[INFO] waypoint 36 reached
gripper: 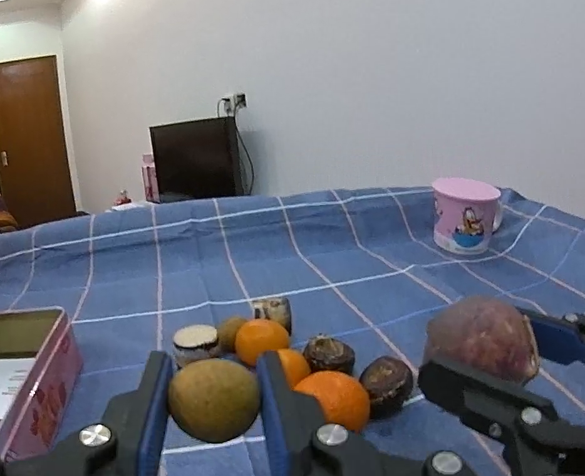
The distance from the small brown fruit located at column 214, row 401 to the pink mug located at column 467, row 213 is 458 mm.
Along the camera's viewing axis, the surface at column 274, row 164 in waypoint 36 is 1762 mm out.
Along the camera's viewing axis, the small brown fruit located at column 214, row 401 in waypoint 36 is 94 mm out.
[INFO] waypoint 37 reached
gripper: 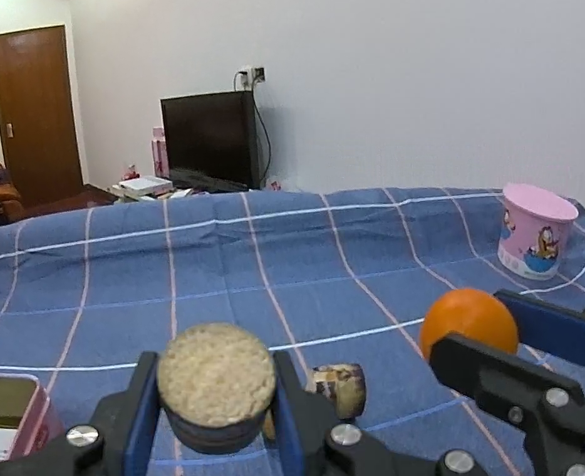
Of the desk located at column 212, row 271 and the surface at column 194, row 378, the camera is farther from the desk located at column 212, row 271.
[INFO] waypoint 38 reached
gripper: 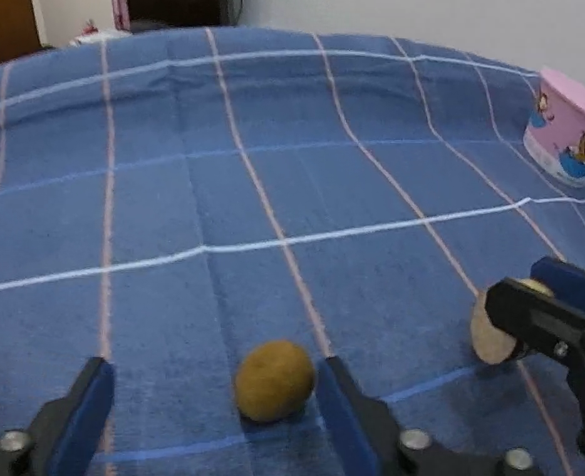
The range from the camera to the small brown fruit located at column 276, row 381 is 117 mm.
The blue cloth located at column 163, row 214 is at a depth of 200 mm.
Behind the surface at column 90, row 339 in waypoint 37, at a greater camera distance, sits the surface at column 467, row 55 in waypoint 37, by 723 mm.
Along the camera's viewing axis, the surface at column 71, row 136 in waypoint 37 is 3710 mm out.
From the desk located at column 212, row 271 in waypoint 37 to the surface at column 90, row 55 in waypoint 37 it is 3781 mm.
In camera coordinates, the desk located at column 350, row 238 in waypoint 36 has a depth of 531 mm.
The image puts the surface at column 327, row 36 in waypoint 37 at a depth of 1343 mm.
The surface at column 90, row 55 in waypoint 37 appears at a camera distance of 3098 mm.
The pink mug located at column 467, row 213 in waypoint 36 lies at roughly 468 mm from the camera.
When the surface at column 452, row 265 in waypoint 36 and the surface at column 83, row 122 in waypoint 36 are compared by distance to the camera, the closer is the surface at column 452, row 265 in waypoint 36.
